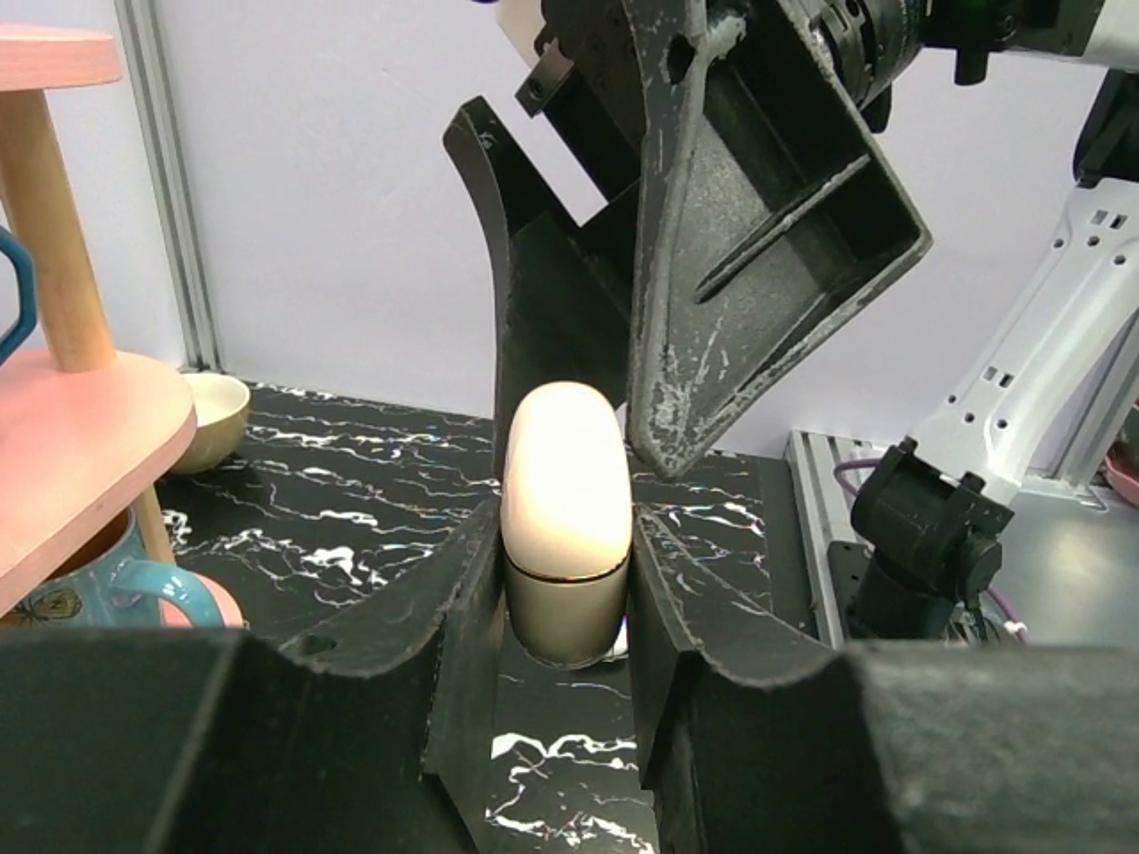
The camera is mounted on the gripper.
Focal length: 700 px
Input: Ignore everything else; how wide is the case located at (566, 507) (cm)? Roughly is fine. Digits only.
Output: 2
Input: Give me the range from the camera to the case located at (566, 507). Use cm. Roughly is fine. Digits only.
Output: 11
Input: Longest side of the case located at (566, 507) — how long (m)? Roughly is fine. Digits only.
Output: 0.05
